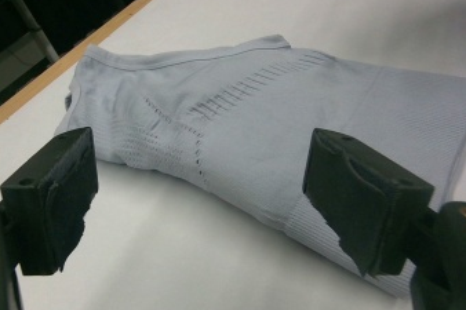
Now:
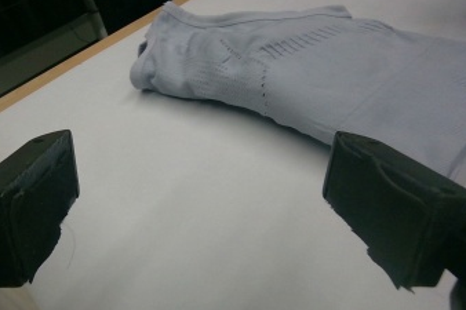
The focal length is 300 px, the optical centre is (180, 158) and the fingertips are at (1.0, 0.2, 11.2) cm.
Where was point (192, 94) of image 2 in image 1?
[125, 164]
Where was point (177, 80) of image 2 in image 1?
[106, 149]
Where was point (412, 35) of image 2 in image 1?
[357, 65]
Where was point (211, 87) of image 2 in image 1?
[143, 158]
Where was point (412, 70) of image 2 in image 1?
[363, 115]
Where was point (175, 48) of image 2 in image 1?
[103, 102]
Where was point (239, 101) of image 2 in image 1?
[176, 174]
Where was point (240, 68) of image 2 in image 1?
[171, 136]
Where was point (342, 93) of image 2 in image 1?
[288, 166]
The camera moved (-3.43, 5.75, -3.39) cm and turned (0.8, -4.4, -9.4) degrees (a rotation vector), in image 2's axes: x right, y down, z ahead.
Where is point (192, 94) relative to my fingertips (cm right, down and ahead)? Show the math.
Same point in image 1: (125, 164)
Lens distortion: small
Without the rotation = (125, 164) rotated by (-0.8, 4.4, 9.4) degrees = (148, 161)
Parallax in y = 161 - 94 = 67 px
Pixels from centre = 161 - 158 = 3 px
Depth = (focal length × move down - pixels from centre × move ahead) / parallax = (300 × 5.75 - 3 × (-3.39)) / 67 = (1725 - (-10.17)) / 67 = 1735.17 / 67 = 25.9 cm
Right of the camera = (x - centre x) × depth / focal length = (192 - 180) × 25.9 / 300 = 1.0 cm
Down from the camera = (y - centre y) × depth / focal length = (94 - 158) × 25.9 / 300 = -5.5 cm
From the fingertips = (right, down, depth) - fingertips = (1.0, -5.5, 25.9) - (1.0, 0.2, 11.2) = (0.0, -5.7, 14.7) cm
If I closed now, would that point be between the fingertips? no
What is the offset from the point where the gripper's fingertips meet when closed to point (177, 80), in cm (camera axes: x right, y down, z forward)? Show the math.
Same point in image 1: (106, 149)
Lens distortion: small
Without the rotation = (106, 149) rotated by (-0.8, 4.4, 9.4) degrees = (132, 143)
Parallax in y = 143 - 80 = 63 px
Pixels from centre = 143 - 158 = -15 px
Depth = (focal length × move down - pixels from centre × move ahead) / parallax = (300 × 5.75 - (-15) × (-3.39)) / 63 = (1725 - 50.85) / 63 = 1674.15 / 63 = 26.6 cm
Right of the camera = (x - centre x) × depth / focal length = (177 - 180) × 26.6 / 300 = -0.3 cm
Down from the camera = (y - centre y) × depth / focal length = (80 - 158) × 26.6 / 300 = -6.9 cm
From the fingertips = (right, down, depth) - fingertips = (-0.3, -6.9, 26.6) - (1.0, 0.2, 11.2) = (-1.3, -7.1, 15.4) cm
If I closed now, would that point be between the fingertips? no
